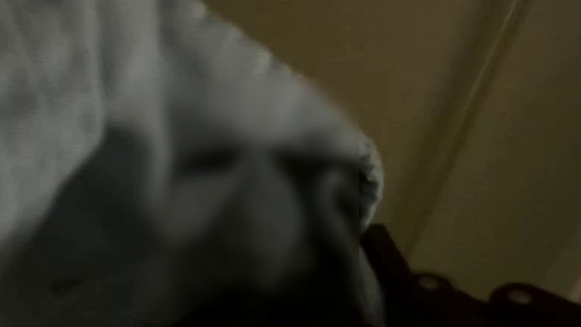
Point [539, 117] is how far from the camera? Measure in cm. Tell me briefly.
Seen from the camera, point [539, 117] lies at a depth of 43.1 cm.
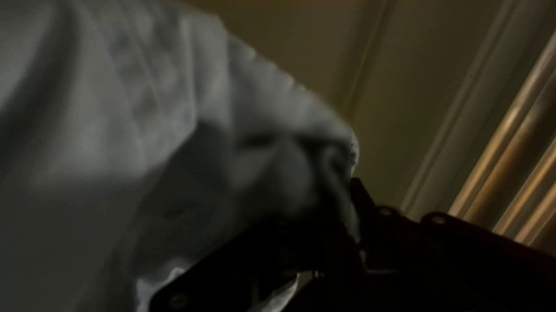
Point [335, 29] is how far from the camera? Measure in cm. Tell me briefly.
Seen from the camera, point [335, 29] lies at a depth of 40.5 cm.
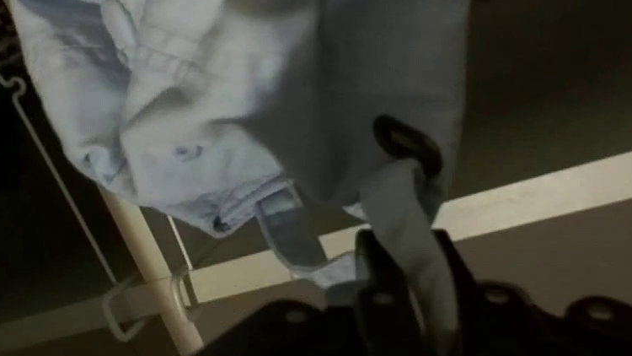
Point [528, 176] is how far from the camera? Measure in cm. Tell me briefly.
Seen from the camera, point [528, 176] lies at a depth of 26.2 cm.
